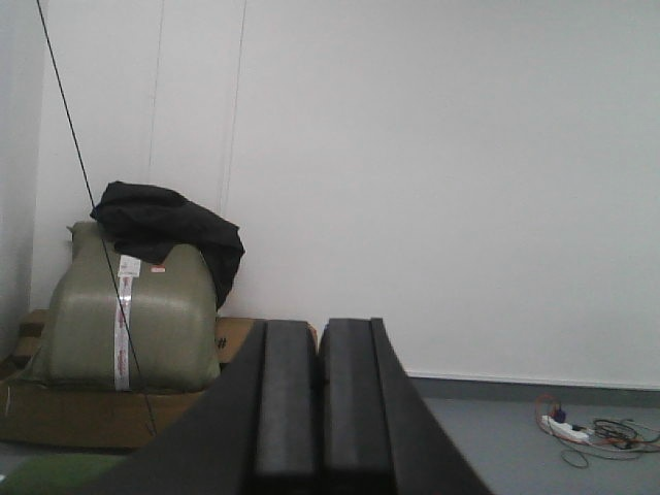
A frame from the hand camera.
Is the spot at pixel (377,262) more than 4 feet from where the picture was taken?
yes
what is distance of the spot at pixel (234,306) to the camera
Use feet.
7.8 feet
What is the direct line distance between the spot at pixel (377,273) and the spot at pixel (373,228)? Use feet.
0.7 feet
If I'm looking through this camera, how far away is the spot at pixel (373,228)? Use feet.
8.0 feet
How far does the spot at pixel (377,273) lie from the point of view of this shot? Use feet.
8.1 feet
